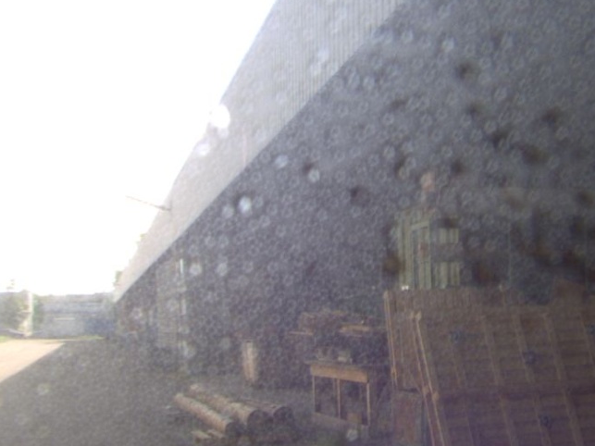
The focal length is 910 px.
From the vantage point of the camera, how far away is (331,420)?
11666 millimetres

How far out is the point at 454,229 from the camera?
11337mm

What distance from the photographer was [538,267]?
37.4 feet

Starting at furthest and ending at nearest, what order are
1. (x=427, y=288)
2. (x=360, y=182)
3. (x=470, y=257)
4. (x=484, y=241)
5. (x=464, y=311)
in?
(x=360, y=182), (x=427, y=288), (x=484, y=241), (x=470, y=257), (x=464, y=311)

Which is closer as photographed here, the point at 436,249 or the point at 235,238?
the point at 436,249

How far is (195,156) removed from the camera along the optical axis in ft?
74.8

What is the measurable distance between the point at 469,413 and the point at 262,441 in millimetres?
3383

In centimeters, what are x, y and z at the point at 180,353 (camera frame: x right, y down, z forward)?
(-358, 392, 2802)

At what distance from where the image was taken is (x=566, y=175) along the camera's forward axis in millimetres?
22070

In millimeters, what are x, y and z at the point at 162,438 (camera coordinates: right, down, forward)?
(-1712, 2635, 11372)

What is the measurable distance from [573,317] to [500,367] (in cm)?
101

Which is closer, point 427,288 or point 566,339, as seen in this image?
point 566,339

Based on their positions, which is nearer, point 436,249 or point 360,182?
point 436,249

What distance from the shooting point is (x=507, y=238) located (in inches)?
446

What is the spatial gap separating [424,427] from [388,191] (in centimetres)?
1824

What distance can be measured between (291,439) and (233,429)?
742mm

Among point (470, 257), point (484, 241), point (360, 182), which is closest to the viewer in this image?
point (470, 257)

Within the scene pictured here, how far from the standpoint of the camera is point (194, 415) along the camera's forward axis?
550 inches

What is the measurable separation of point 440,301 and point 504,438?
2.37 m

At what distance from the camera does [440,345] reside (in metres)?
8.19

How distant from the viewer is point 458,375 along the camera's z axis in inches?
319

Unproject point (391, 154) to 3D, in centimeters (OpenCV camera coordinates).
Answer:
(227, -152, 2186)

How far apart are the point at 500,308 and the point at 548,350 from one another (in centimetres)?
62
